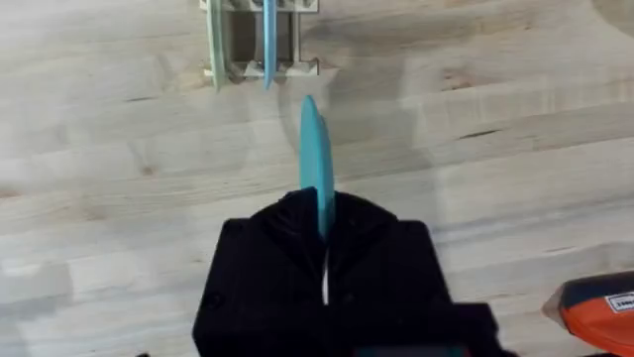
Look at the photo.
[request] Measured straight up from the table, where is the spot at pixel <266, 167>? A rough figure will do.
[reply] 0 mm
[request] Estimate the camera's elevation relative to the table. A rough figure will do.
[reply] 436 mm
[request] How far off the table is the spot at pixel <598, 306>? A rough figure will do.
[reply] 36 mm
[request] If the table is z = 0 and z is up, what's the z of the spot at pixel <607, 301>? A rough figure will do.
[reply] 35 mm
